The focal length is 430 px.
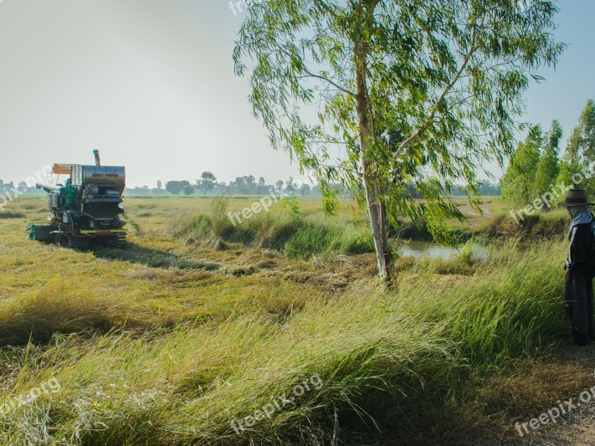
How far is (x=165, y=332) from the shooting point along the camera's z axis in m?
5.85

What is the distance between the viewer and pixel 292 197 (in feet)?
23.8

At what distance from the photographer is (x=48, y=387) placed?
309cm

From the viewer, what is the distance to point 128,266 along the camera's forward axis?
11.4 m

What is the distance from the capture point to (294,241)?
15.0m

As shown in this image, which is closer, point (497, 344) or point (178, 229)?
point (497, 344)

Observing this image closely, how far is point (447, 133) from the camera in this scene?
236 inches

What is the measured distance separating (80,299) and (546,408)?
5844 mm

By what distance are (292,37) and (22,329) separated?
5.36m

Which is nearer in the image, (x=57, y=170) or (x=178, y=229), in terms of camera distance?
(x=57, y=170)

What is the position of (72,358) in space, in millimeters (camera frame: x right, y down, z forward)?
(-2104, 1267, 4037)

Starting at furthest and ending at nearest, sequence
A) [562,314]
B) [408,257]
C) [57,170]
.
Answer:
[57,170]
[408,257]
[562,314]

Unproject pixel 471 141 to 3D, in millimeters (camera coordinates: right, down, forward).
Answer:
(2477, -1155, 6155)

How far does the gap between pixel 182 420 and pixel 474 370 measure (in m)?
2.76

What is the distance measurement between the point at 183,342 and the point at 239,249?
10823 millimetres

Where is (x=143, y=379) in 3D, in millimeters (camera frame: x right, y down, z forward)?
(-1184, 1204, 3323)

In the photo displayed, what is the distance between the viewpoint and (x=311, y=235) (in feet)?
49.7

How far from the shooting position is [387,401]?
139 inches

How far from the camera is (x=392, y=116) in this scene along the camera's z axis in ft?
21.0

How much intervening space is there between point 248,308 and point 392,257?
8.10ft

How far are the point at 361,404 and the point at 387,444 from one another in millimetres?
360

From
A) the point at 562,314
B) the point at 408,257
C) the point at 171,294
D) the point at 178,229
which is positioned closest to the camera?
the point at 562,314

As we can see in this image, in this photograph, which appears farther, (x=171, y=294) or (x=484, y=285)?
(x=171, y=294)
